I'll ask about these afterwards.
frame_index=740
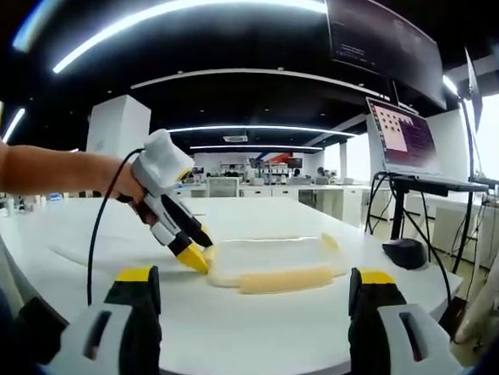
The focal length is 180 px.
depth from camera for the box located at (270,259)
25.8 cm.
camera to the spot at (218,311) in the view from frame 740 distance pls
14.3 cm.
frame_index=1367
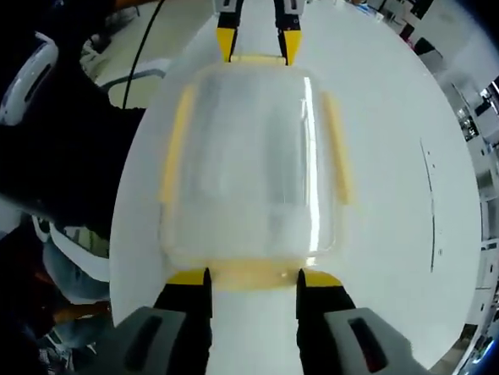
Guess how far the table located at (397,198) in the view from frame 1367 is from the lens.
21.6 cm.
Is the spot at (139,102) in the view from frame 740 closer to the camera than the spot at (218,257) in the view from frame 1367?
No.
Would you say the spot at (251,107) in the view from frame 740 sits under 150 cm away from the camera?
No.
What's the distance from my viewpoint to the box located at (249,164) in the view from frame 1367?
19.0 cm.
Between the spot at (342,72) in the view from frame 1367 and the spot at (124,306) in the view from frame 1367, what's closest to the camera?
The spot at (124,306) in the view from frame 1367.
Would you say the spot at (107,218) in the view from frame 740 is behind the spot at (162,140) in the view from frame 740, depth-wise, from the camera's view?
Yes.
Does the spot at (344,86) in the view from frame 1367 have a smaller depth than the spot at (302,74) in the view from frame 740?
Yes.
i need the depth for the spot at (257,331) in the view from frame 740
11.6 cm.
